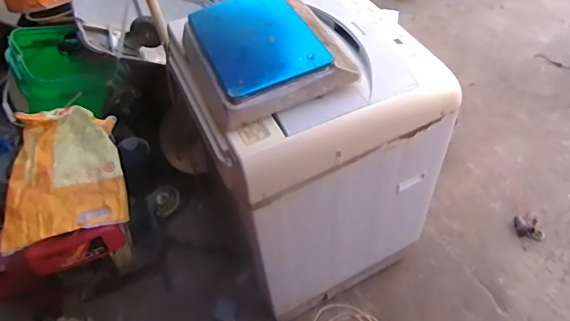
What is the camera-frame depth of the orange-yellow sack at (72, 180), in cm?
113.7
